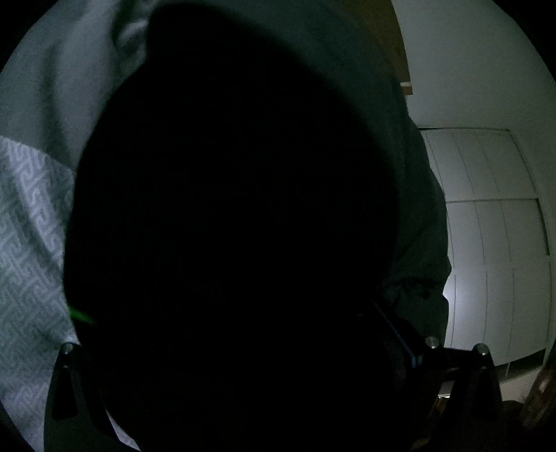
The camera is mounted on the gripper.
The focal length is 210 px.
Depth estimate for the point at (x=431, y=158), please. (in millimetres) around 1448 millimetres
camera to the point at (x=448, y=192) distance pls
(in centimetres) around 131.4 centimetres
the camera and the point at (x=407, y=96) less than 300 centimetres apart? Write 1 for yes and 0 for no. 1
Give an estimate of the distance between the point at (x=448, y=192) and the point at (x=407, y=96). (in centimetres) around 86.5 centimetres
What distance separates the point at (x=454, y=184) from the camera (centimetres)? around 129.4 centimetres
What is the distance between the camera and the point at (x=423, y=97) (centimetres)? around 119.8 centimetres
